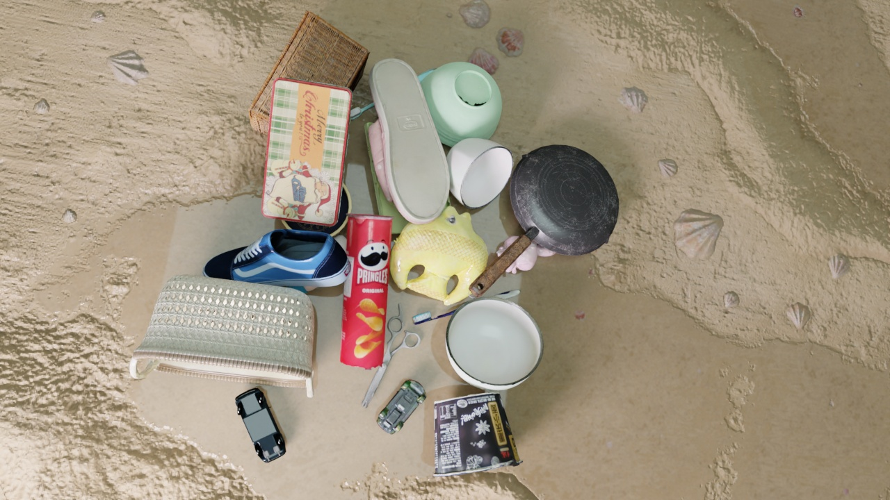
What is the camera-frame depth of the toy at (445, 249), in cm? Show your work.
Edges: (448, 206), (447, 305)
Real size parallel to the image plane ≈ 16.0 cm
Size in pixels = sqrt((448 - 447)^2 + (305 - 206)^2) = 99 px
Focal length ≈ 640 px
Distance = focal length * real size / size in pixels = 640 * 16.0 / 99 = 103.4 cm
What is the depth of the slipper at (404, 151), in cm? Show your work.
Edges: (394, 58), (426, 223)
Real size parallel to the image plane ≈ 26.5 cm
Size in pixels = sqrt((426 - 394)^2 + (223 - 58)^2) = 168 px
Distance = focal length * real size / size in pixels = 640 * 26.5 / 168 = 101.0 cm
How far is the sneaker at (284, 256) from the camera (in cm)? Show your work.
Edges: (212, 258), (346, 278)
Real size parallel to the image plane ≈ 19.9 cm
Size in pixels = sqrt((346 - 212)^2 + (278 - 258)^2) = 135 px
Distance = focal length * real size / size in pixels = 640 * 19.9 / 135 = 94.3 cm
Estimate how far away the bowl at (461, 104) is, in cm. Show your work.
Edges: (451, 62), (477, 138)
Real size parallel to the image plane ≈ 13.3 cm
Size in pixels = sqrt((477 - 451)^2 + (138 - 62)^2) = 80 px
Distance = focal length * real size / size in pixels = 640 * 13.3 / 80 = 106.4 cm
